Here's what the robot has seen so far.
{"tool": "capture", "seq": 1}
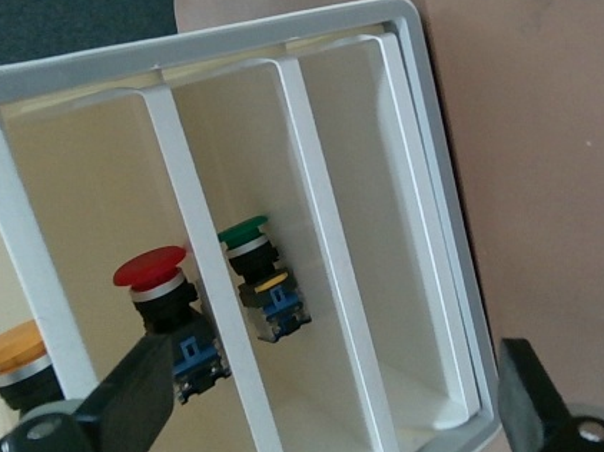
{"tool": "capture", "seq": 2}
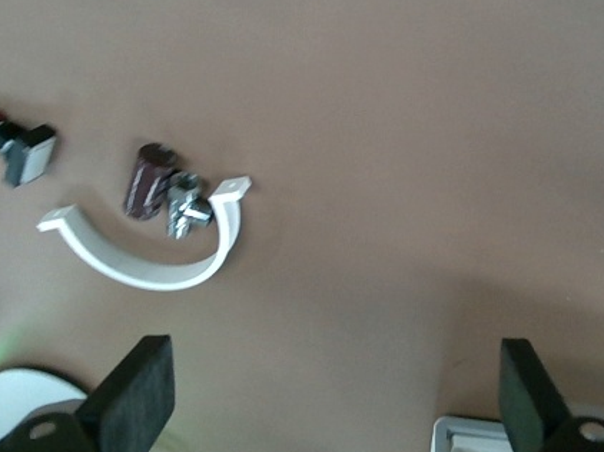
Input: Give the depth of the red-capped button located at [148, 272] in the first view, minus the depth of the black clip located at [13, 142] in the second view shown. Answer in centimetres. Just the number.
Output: -14.6
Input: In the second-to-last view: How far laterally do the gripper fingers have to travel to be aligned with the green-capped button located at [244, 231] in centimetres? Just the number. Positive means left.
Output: 7.2
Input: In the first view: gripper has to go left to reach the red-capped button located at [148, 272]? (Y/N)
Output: Y
